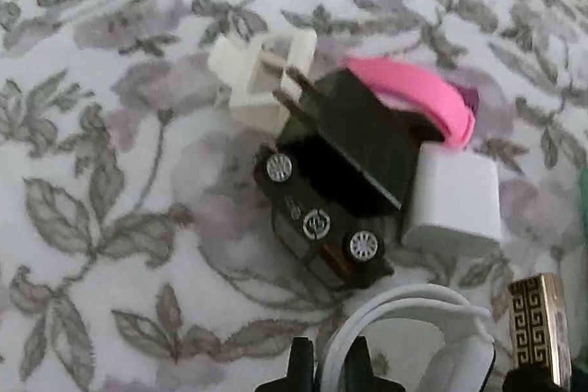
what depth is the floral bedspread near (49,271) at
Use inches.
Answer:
The floral bedspread near (49,271) sits about 6.1 in away.
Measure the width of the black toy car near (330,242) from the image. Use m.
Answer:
Probably around 0.025 m.
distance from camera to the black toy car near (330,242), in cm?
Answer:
The camera is 14.8 cm from the black toy car near (330,242).
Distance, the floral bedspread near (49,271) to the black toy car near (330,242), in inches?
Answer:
Around 5.2 in.
